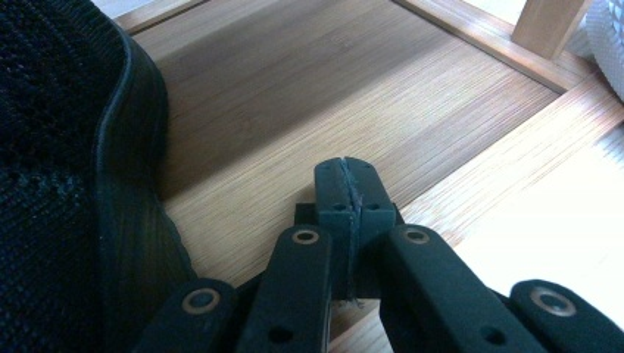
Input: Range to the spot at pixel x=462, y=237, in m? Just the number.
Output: 0.101
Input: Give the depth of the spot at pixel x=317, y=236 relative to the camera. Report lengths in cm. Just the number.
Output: 7.1
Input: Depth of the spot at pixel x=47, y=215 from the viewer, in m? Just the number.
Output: 0.065
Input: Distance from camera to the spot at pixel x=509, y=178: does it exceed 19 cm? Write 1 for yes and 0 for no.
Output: 0
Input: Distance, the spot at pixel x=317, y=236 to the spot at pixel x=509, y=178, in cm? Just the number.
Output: 7.6
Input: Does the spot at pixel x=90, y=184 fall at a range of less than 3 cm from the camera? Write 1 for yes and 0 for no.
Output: 0
